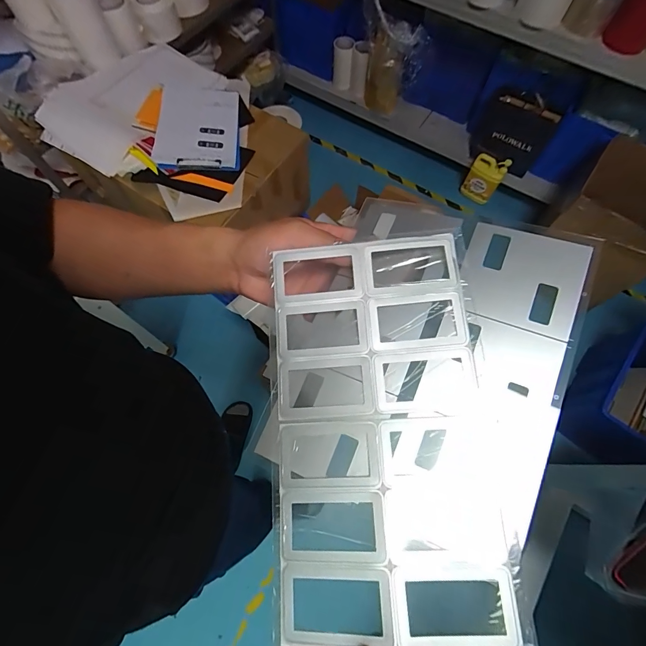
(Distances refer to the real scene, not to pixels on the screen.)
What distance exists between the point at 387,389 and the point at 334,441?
0.157 ft

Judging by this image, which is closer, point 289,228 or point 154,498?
point 289,228

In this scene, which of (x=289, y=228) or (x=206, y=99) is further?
(x=206, y=99)

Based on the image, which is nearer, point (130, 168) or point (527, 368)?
point (527, 368)

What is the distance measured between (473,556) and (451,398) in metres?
0.09

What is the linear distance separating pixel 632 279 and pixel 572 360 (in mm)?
409

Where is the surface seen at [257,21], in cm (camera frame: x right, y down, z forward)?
(-29.8, -137.3, 160.8)

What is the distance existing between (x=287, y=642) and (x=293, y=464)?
9.4 centimetres

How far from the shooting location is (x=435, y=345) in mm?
233

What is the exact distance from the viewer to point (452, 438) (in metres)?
0.22

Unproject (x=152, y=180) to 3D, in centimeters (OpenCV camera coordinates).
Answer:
(-46.1, -38.5, 95.2)

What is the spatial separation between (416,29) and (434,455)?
5.712ft

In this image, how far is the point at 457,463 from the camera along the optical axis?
212 mm

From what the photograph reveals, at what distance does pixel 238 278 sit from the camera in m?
0.30

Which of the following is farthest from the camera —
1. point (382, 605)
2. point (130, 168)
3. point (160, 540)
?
point (130, 168)

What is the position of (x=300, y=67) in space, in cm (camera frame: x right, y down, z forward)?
(-11.6, -133.1, 184.1)

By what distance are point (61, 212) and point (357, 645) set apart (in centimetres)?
41.0

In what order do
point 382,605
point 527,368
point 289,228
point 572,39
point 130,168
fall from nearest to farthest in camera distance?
point 382,605, point 527,368, point 289,228, point 130,168, point 572,39

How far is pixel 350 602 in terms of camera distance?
0.676 feet

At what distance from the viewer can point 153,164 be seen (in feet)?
3.13

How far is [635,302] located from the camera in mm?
1561

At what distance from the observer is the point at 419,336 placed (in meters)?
0.24

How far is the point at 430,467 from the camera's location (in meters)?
0.21
